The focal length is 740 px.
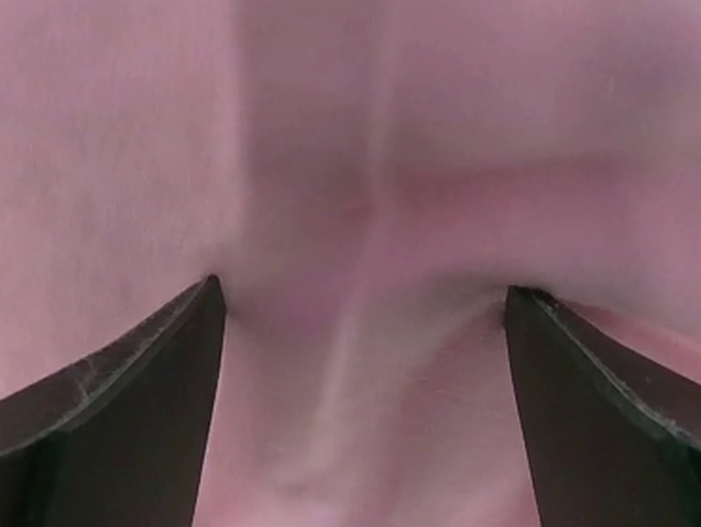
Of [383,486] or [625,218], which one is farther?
[383,486]

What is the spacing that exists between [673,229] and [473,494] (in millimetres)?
66

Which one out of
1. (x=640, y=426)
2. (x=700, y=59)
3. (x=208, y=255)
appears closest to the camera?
(x=640, y=426)

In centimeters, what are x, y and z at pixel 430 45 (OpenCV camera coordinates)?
(1.4, -3.7, 12.2)

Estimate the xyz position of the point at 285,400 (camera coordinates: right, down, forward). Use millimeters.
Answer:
(-13, 27, 149)

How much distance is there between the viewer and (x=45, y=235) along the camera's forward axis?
0.14 metres

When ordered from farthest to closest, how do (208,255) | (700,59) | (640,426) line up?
(208,255)
(700,59)
(640,426)

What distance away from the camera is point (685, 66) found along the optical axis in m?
0.12

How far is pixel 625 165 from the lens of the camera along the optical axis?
12.6 centimetres

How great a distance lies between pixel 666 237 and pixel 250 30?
0.08 m

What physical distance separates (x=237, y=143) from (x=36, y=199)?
0.04 meters

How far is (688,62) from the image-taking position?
0.12 metres

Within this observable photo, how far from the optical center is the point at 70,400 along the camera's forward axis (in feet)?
0.30

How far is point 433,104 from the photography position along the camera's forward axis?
125 mm

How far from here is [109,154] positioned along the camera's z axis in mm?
133

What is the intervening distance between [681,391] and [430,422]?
66 millimetres

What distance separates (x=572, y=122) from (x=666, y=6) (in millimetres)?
24

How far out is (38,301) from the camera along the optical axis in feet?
0.47

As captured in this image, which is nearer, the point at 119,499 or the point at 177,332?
the point at 119,499

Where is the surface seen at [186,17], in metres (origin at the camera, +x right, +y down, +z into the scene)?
(-0.028, -0.042, 0.123)

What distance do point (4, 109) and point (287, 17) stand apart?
0.06 metres

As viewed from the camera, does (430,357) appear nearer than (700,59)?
No

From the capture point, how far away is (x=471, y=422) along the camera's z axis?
149 mm
